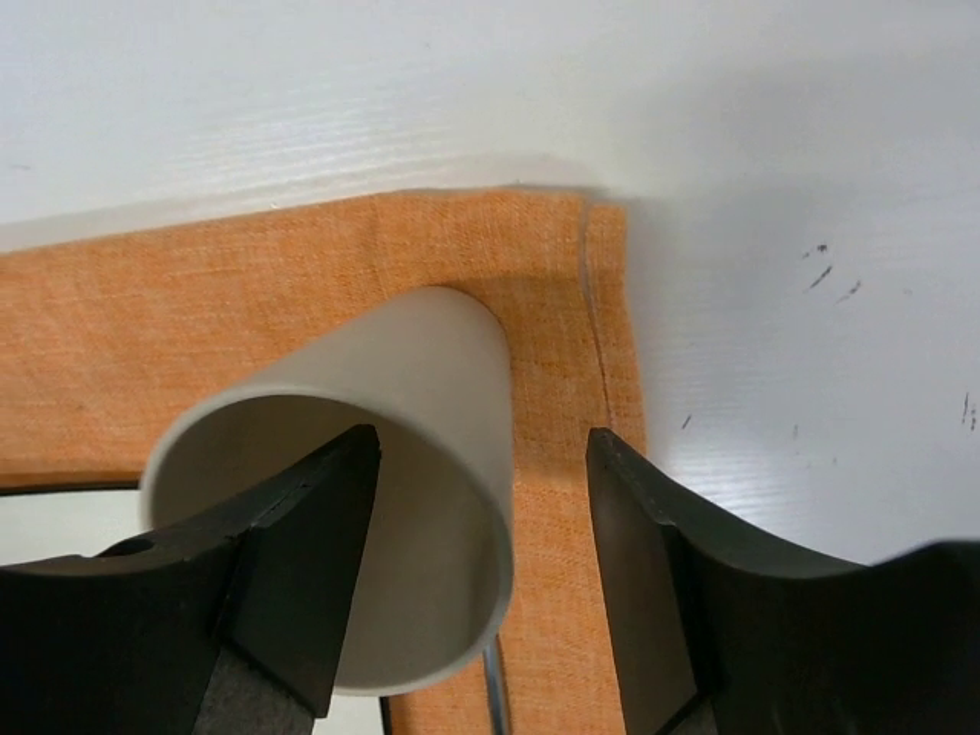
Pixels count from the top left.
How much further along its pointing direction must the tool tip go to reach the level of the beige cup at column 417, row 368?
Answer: 0.012 meters ahead.
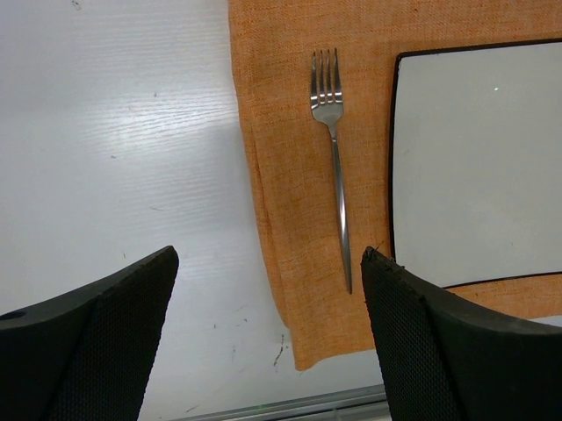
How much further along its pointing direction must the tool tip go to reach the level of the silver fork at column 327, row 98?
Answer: 0.169 meters ahead.
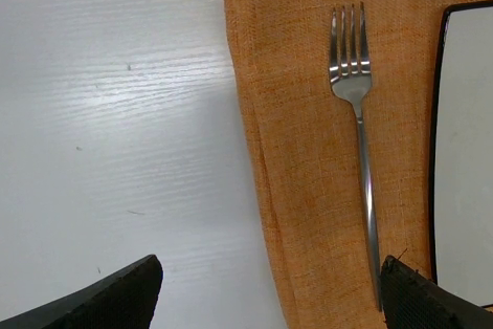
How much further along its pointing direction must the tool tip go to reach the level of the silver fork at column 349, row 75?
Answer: 0.151 meters ahead.
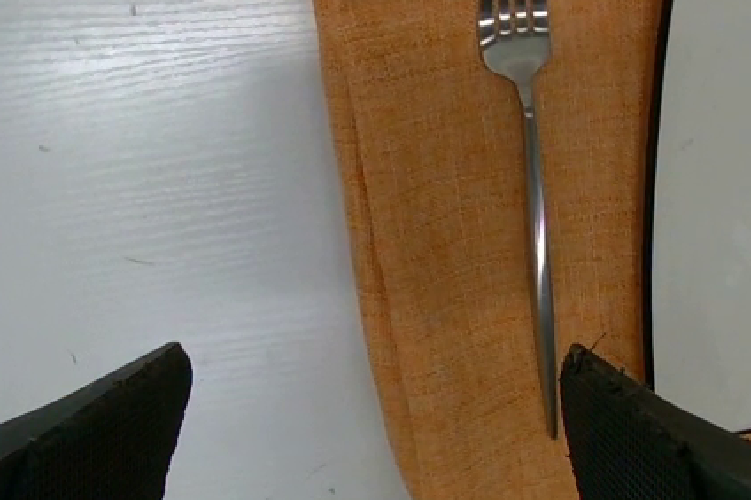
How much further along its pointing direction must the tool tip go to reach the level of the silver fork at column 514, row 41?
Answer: 0.148 meters ahead.
